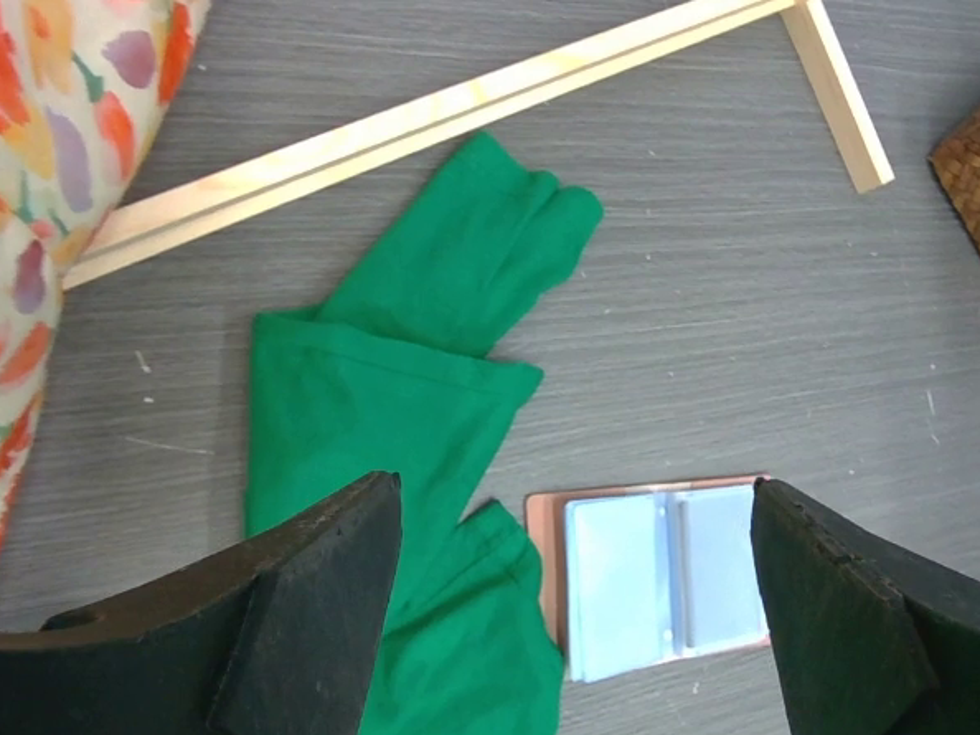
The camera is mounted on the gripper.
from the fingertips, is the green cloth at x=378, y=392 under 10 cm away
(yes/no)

No.

